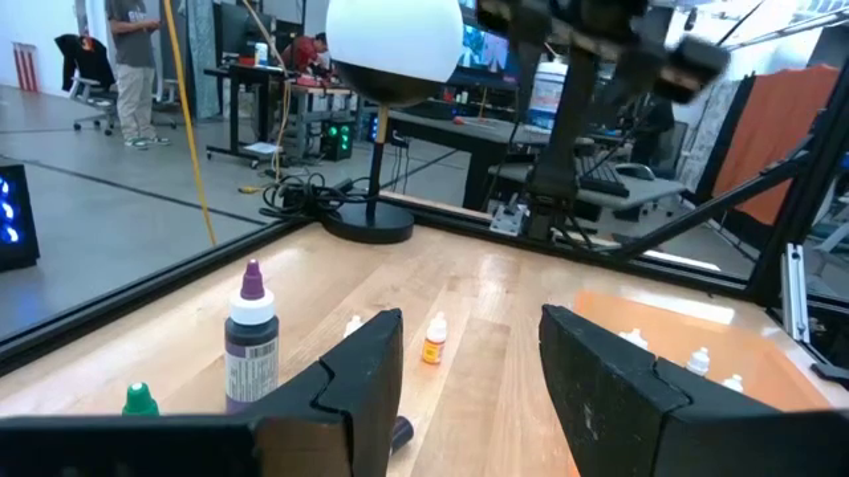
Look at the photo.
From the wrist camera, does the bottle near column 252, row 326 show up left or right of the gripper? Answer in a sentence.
Horizontally, the bottle near column 252, row 326 is offset from the gripper to the left.
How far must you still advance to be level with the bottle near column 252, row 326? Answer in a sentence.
Only counting the approach direction, the bottle near column 252, row 326 is forward of the fingertip plane by 144 mm.
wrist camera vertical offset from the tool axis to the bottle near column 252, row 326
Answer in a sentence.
The up/down offset of the bottle near column 252, row 326 from the tool axis, in the gripper's frame, is 89 mm down.
